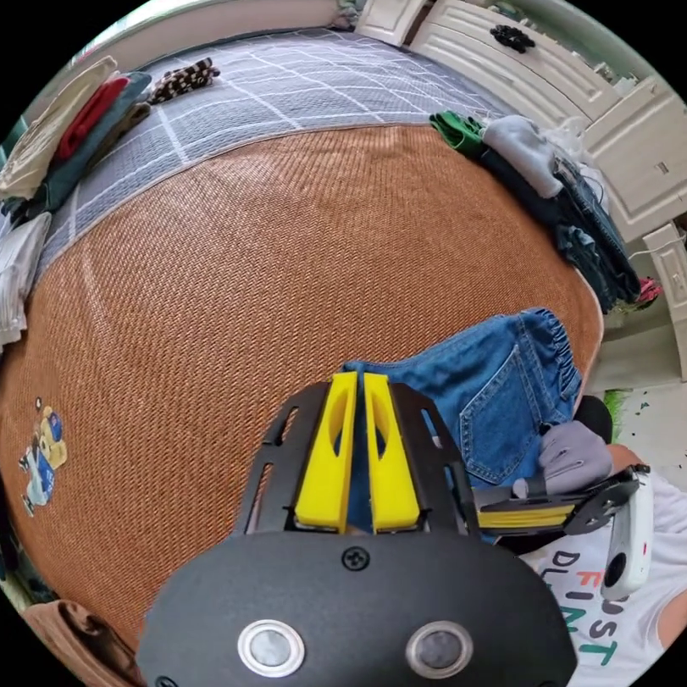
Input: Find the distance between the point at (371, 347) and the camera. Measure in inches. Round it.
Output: 16 in
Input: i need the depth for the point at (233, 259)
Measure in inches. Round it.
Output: 16 in
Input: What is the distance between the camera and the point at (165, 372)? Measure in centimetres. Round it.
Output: 33 cm
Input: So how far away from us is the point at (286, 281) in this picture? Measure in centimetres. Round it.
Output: 42 cm
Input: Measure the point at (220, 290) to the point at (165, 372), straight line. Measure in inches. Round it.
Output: 7 in
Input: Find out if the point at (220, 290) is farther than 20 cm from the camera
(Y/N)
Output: Y
